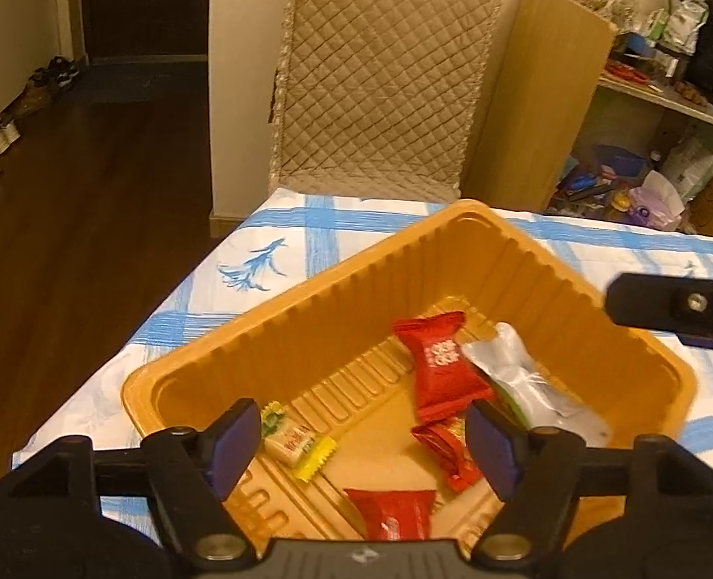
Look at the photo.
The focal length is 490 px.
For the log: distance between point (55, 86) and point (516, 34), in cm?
223.9 cm
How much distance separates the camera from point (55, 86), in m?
2.019 m
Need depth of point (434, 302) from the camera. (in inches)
14.0 in
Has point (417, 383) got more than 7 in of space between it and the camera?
yes
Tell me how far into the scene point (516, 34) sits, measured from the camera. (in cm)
101.6 cm
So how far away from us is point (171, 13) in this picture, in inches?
88.5 in
